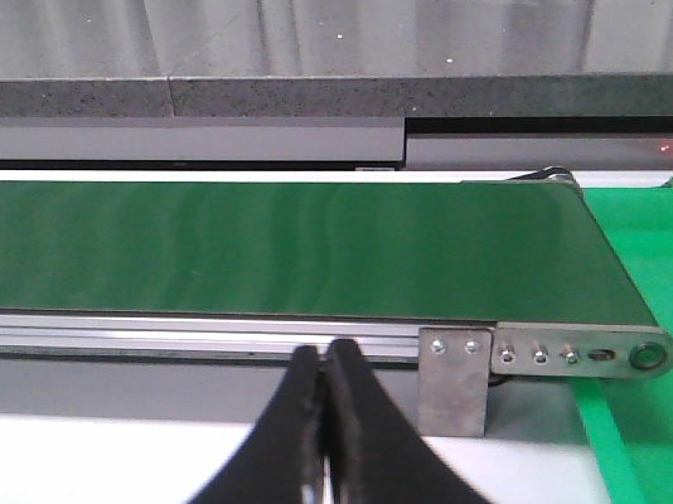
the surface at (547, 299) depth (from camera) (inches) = 12.2
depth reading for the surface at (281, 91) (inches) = 22.0
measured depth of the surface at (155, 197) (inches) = 16.6
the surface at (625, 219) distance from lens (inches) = 18.9
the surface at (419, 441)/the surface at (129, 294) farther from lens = surface at (129, 294)
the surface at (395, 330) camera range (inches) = 11.8
